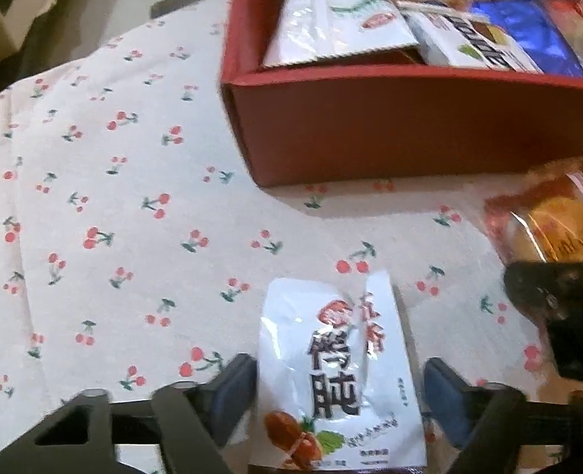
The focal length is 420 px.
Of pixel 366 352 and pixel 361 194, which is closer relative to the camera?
pixel 366 352

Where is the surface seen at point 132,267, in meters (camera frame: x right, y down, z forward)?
(-0.074, 0.013, 0.184)

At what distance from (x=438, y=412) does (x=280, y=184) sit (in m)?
0.12

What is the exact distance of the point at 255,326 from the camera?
0.17 metres

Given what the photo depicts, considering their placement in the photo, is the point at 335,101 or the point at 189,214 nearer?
the point at 335,101

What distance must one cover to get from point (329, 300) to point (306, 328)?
14mm

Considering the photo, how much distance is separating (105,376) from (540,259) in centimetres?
18.9

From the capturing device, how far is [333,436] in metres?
0.13

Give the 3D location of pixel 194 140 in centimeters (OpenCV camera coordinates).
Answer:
(-5.1, -5.0, 21.1)

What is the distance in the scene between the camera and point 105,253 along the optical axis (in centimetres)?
18.9

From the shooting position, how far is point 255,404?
0.459 ft

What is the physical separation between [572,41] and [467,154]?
0.354 ft

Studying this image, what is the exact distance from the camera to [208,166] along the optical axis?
20.3cm

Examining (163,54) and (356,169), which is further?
(163,54)

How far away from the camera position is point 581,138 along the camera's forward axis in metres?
0.15

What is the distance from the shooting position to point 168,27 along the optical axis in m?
0.26

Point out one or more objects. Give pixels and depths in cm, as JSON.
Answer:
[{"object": "cherry-print worktop", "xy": [80, 206], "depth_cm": 20.3}]

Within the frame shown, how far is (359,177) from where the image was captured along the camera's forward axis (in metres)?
0.19
